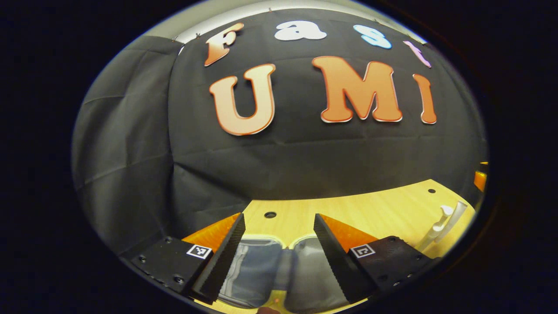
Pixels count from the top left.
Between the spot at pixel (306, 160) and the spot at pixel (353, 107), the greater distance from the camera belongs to the spot at pixel (306, 160).
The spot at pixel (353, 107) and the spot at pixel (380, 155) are 10.7 in apart.
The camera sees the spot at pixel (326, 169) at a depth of 23.2 in.
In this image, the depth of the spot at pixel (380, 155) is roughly 19.9 in.
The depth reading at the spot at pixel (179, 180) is 27.2 in.
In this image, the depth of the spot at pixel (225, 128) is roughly 23.5 in.
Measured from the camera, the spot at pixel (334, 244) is 3.1 in away.
